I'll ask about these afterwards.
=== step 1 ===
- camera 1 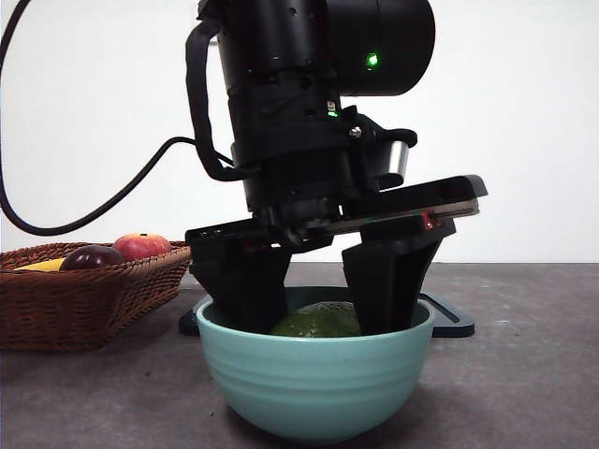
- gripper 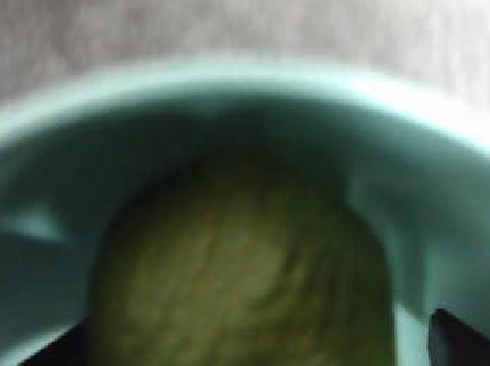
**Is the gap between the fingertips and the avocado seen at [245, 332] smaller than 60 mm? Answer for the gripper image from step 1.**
Yep

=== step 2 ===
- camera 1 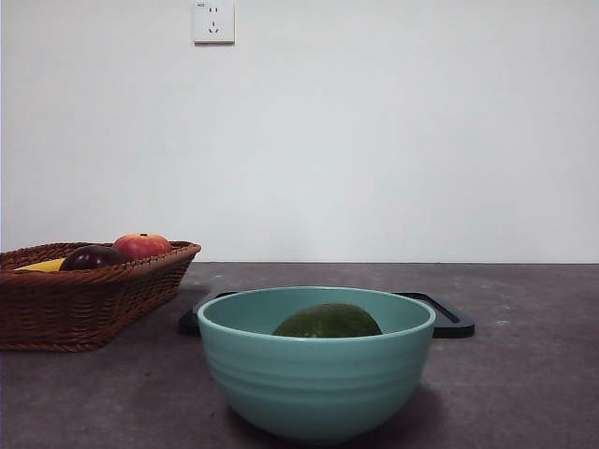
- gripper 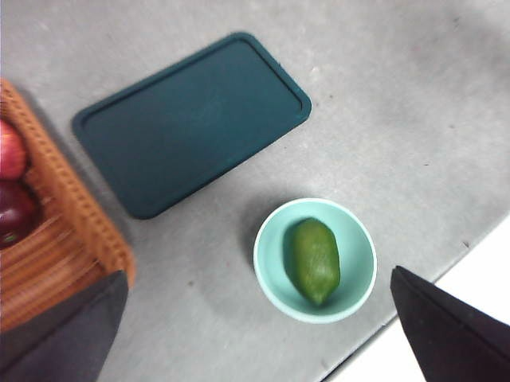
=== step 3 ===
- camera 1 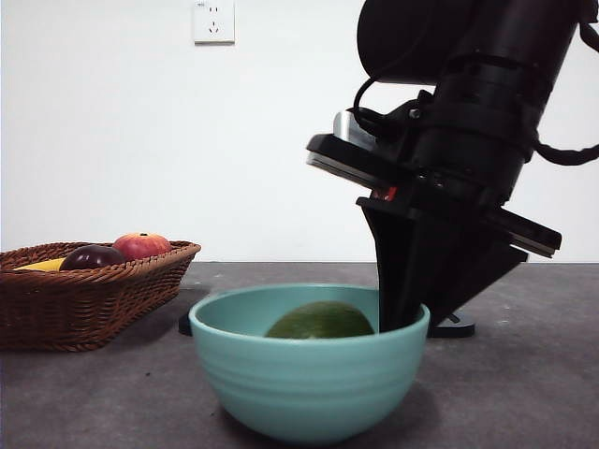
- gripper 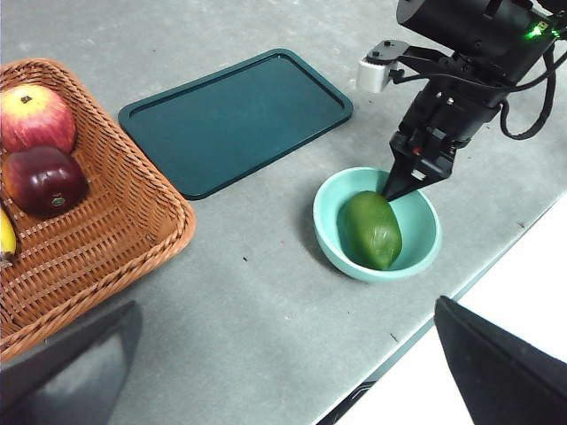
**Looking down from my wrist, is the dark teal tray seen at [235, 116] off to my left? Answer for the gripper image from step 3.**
Yep

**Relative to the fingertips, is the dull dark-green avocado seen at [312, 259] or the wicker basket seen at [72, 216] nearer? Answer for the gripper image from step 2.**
The dull dark-green avocado is nearest.

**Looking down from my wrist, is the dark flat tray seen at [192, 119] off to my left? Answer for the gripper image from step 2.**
Yep

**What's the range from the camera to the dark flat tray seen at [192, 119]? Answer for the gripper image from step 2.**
That's 452 mm.

